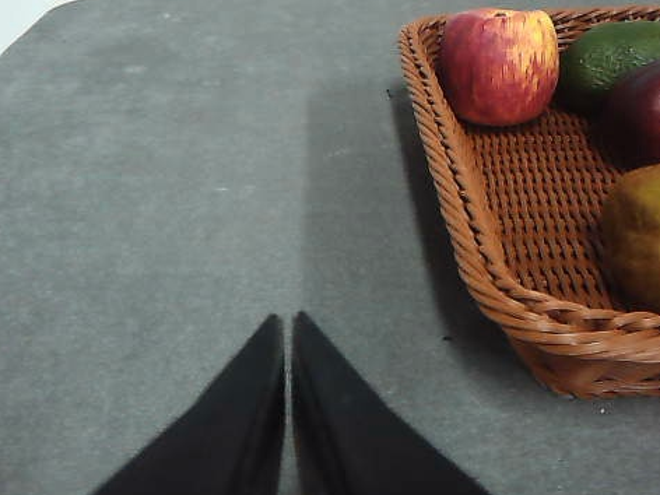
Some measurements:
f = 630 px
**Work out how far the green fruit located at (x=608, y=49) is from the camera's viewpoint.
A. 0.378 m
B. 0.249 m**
A.

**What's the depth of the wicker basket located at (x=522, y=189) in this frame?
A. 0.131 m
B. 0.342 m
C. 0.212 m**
B.

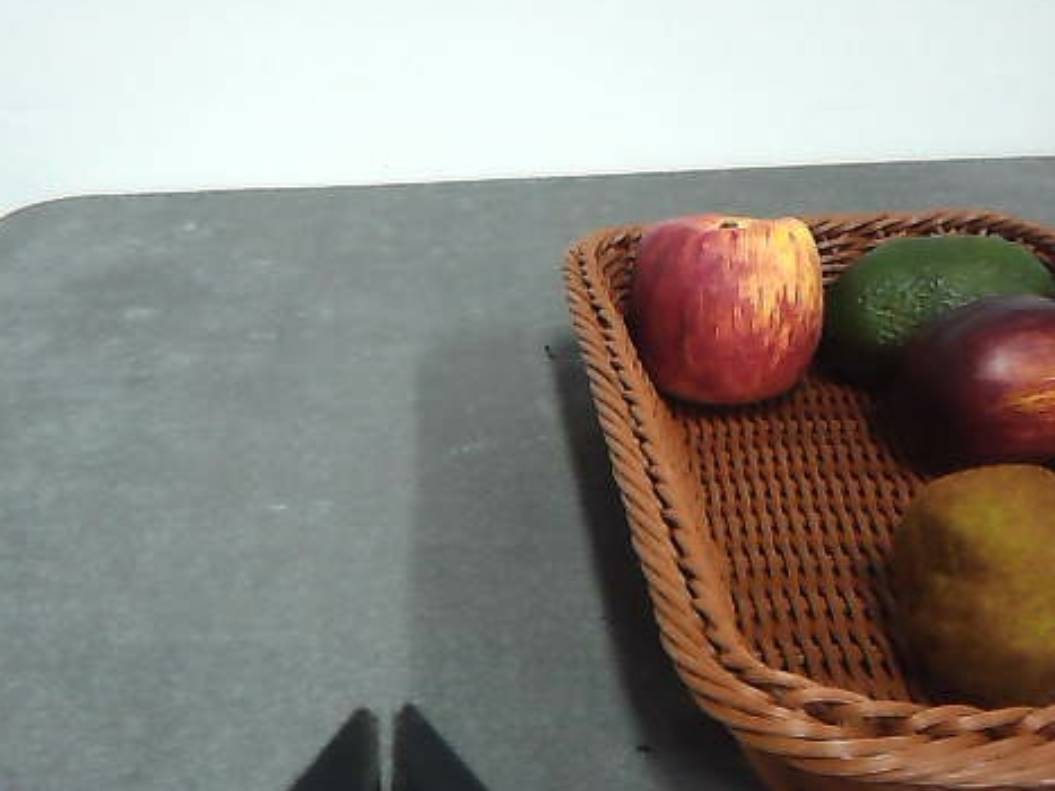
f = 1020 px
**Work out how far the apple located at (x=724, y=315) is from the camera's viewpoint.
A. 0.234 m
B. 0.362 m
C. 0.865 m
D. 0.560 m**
B.

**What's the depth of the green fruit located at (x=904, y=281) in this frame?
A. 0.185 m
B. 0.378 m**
B.

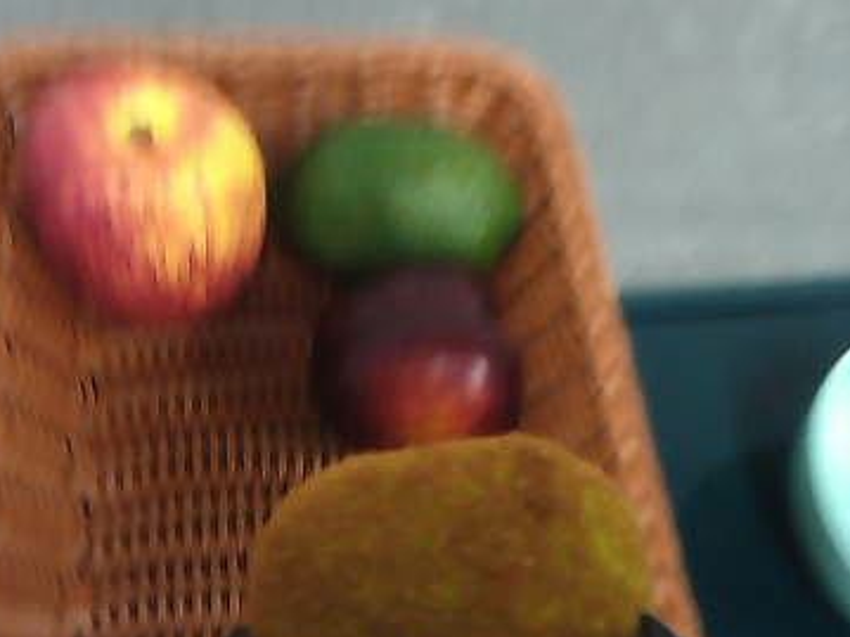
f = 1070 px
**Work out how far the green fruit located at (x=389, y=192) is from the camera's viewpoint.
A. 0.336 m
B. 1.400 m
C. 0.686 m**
A.

